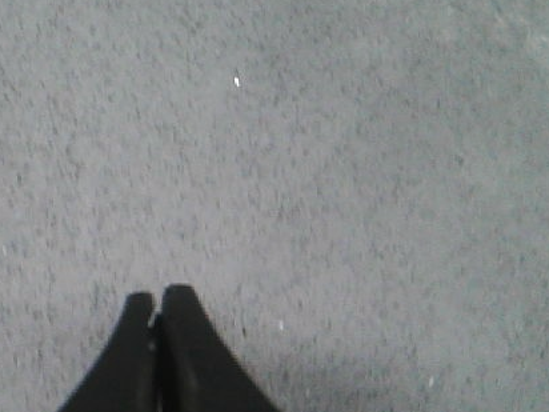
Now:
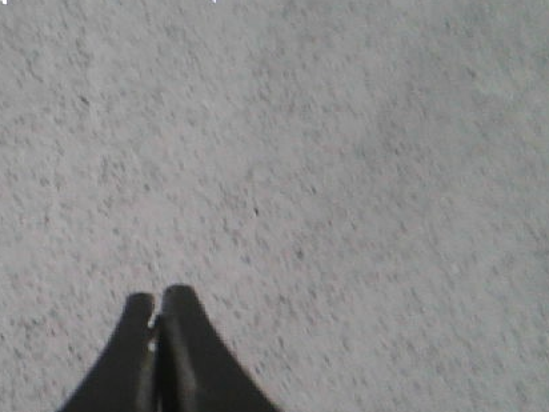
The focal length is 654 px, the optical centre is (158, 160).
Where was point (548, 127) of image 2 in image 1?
[534, 224]
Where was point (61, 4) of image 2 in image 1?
[52, 108]
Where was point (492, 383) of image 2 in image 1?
out of view
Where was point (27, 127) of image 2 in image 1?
[21, 261]
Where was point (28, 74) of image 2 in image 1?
[20, 196]
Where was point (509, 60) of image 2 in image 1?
[500, 146]
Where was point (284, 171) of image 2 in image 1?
[275, 295]
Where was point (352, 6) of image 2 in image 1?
[345, 89]
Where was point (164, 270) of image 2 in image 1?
out of view
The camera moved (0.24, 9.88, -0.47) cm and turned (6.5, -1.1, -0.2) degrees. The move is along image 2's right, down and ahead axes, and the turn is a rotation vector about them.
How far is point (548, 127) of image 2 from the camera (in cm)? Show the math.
Same point in image 1: (534, 224)
Lens distortion: small
Without the rotation = (534, 224) rotated by (-6.5, 1.1, 0.2) degrees = (558, 303)
Shift in y = 303 - 127 = 176 px
Pixels from centre = 303 - 160 = 143 px
Depth = (focal length * move down - pixels from centre * move ahead) / shift = (654 * 9.88 - 143 * (-0.47)) / 176 = (6461.52 - (-67.21)) / 176 = 6528.73 / 176 = 37.1 cm
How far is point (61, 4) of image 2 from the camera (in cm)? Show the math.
Same point in image 1: (52, 108)
Lens distortion: small
Without the rotation = (52, 108) rotated by (-6.5, 1.1, 0.2) degrees = (65, 182)
Shift in y = 182 - 4 = 178 px
Pixels from centre = 182 - 160 = 22 px
Depth = (focal length * move down - pixels from centre * move ahead) / shift = (654 * 9.88 - 22 * (-0.47)) / 178 = (6461.52 - (-10.34)) / 178 = 6471.86 / 178 = 36.4 cm
